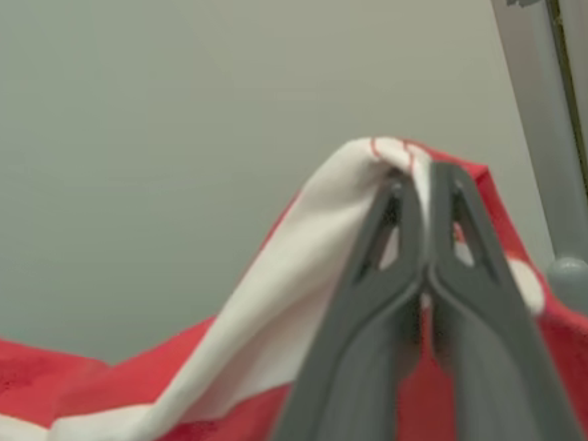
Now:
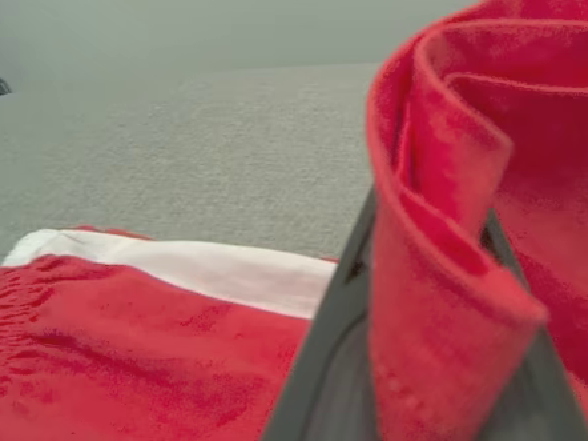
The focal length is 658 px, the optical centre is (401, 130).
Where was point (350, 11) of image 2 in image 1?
[231, 254]
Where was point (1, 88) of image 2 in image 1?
out of view
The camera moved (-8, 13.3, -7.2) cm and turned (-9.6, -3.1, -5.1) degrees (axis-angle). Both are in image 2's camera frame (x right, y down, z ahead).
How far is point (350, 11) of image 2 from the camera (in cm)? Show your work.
Match in image 1: (231, 254)
Lens distortion: small
Without the rotation = (231, 254) rotated by (9.6, 3.1, 5.1) degrees = (266, 128)
Disparity in y = 128 - 11 = 117 px
Pixels from centre = 128 - 130 = -2 px
Depth = (focal length * move down - pixels from centre * move ahead) / disparity = (658 * 13.3 - (-2) * (-7.2)) / 117 = (8751.4 - 14.4) / 117 = 8737 / 117 = 74.7 cm
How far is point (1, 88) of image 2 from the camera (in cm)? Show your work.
Match in image 1: out of view, so can't triangulate
Depth ≈ 104.8 cm
